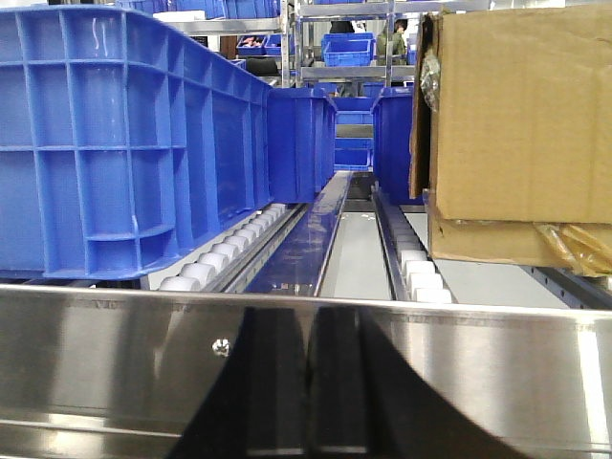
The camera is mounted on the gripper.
### Give the 3D distance separating the blue crate at pixel (x=125, y=143) and the cardboard box at pixel (x=516, y=125). [inches]
~10.9 inches

### Can you tell me whether the blue crate at pixel (x=125, y=143) or the cardboard box at pixel (x=516, y=125) is closer to the camera?
the blue crate

### depth check: the spot at pixel (x=566, y=401) beyond the spot at pixel (x=500, y=66)?
no

### Which is farther from the spot the photo was taken from, the spot at pixel (x=81, y=336) or the spot at pixel (x=517, y=220)?
the spot at pixel (x=517, y=220)

### how far away is the spot at pixel (x=183, y=406) from the camera in this shot
[inches]
~9.3 inches

### Of the spot at pixel (x=584, y=362) and the spot at pixel (x=101, y=249), which lies nearer to the camera?
the spot at pixel (x=584, y=362)

### Checking: how far is the steel shelf rail at pixel (x=116, y=355) from my camera right now? [inches]
~8.8 inches

